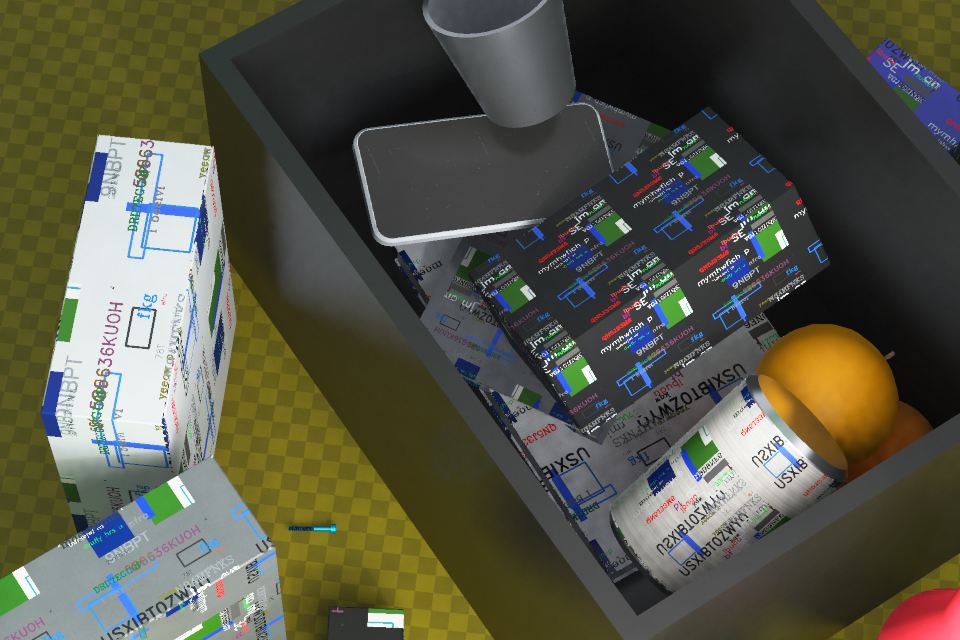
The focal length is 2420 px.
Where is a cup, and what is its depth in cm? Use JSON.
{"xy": [508, 57], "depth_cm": 129.9}
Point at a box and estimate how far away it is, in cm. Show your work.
Pixel: (650, 268)
Edges: (522, 357), (782, 175)
Apparent size = sqrt((782 - 522)^2 + (357 - 175)^2) = 317 px
True size: about 16.9 cm
Depth = focal length * true size / apparent size = 2420 * 16.9 / 317 = 129.0 cm
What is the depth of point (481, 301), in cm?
142.5
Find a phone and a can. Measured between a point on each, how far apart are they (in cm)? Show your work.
Phone: at (476, 173), depth: about 134.7 cm
Can: at (726, 484), depth: about 123.5 cm
Difference across the image: about 20.9 cm
Depth difference = 134.7 - 123.5 = 11.2 cm
Straight-line distance = sqrt(difference across the image^2 + depth difference^2) = sqrt(20.9^2 + 11.2^2) = 23.7 cm
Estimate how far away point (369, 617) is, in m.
1.33
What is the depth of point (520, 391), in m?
1.41
